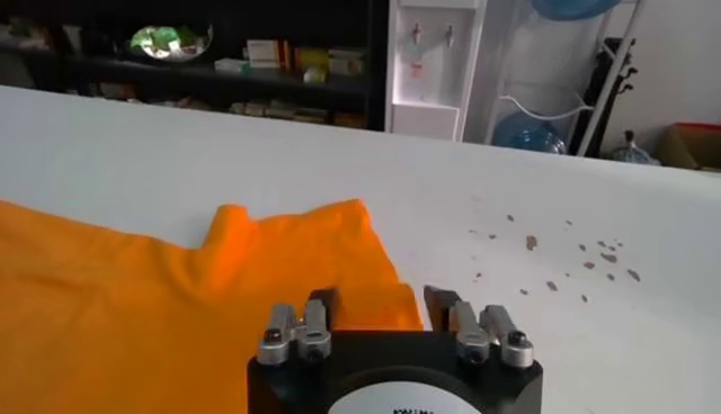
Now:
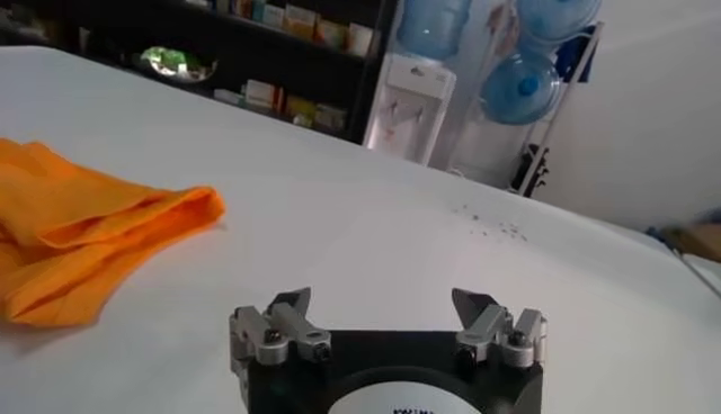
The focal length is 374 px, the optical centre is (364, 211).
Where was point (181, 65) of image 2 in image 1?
[173, 44]
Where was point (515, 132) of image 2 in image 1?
[582, 28]
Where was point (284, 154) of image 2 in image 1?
[205, 183]
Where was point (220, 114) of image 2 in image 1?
[133, 127]
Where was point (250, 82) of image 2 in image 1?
[250, 43]
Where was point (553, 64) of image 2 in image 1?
out of view
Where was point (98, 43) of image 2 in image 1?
[90, 39]
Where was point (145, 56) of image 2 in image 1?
[135, 43]
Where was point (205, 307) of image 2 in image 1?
out of view
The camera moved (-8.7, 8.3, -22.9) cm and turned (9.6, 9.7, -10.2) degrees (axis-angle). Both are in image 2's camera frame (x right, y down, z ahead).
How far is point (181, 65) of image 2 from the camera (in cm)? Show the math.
Same point in image 1: (173, 44)
Lens distortion: small
Without the rotation = (173, 44) rotated by (-9.6, -9.7, 10.2) degrees = (132, 65)
Disparity in x = 132 - 181 = -49 px
Pixels from centre = 132 - 364 = -232 px
Depth = (focal length * move right - pixels from centre * move ahead) / disparity = (374 * (-8.7) - (-232) * (-22.9)) / (-49) = (-3253.8 - 5312.8) / (-49) = -8566.6 / (-49) = 174.8 cm
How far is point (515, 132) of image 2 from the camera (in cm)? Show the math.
Same point in image 1: (582, 28)
Lens distortion: small
Without the rotation = (582, 28) rotated by (-9.6, -9.7, 10.2) degrees = (515, 141)
Disparity in y = 141 - 132 = 9 px, too small to triangulate
Estimated depth: about 180.7 cm
